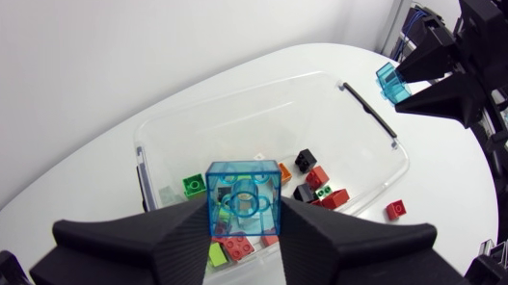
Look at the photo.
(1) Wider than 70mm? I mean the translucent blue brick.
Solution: Nope
